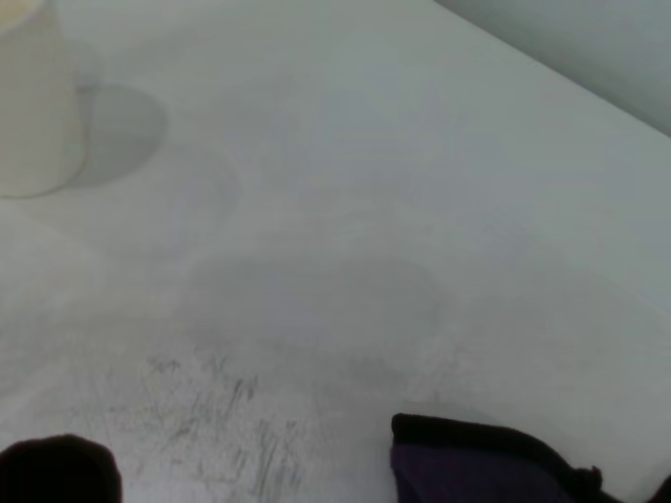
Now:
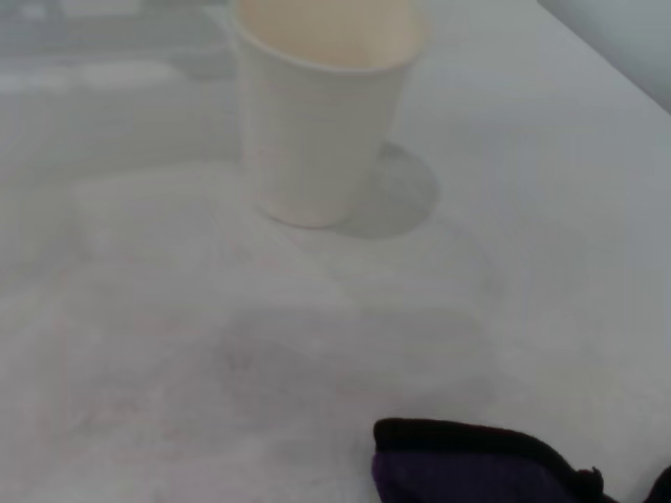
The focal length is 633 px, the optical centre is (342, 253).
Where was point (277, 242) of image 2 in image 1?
[7, 221]
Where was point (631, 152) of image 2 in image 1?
[349, 29]
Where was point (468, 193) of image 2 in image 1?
[194, 115]
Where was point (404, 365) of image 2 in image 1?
[145, 293]
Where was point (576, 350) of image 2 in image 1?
[302, 228]
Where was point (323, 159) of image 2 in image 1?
[5, 132]
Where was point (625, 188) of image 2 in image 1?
[344, 65]
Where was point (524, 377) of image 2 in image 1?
[257, 267]
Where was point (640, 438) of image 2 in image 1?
[359, 284]
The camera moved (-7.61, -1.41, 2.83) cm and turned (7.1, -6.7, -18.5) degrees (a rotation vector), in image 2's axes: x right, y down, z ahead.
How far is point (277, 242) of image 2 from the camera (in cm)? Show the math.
Same point in image 1: (7, 221)
Lens distortion: small
Corrected for the turn = (7, 221) rotated by (-7.1, 6.7, 18.5) degrees = (111, 211)
Parallax in x = 111 − 277 = -166 px
Pixels from centre = 111 − 342 = -231 px
Depth = (focal length × move right − pixels from centre × move ahead) ÷ parallax = (633 × (-7.61) − (-231) × 2.83) ÷ (-166) = (-4817.13 − (-653.73)) ÷ (-166) = -4163.4 ÷ (-166) = 25.1 cm
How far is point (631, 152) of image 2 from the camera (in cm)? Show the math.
Same point in image 1: (349, 29)
Lens distortion: small
Corrected for the turn = (349, 29) rotated by (-7.1, 6.7, 18.5) degrees = (478, 135)
Parallax in x = 478 − 631 = -153 px
Pixels from centre = 478 − 342 = 136 px
Depth = (focal length × move right − pixels from centre × move ahead) ÷ parallax = (633 × (-7.61) − 136 × 2.83) ÷ (-153) = (-4817.13 − 384.88) ÷ (-153) = -5202.01 ÷ (-153) = 34.0 cm
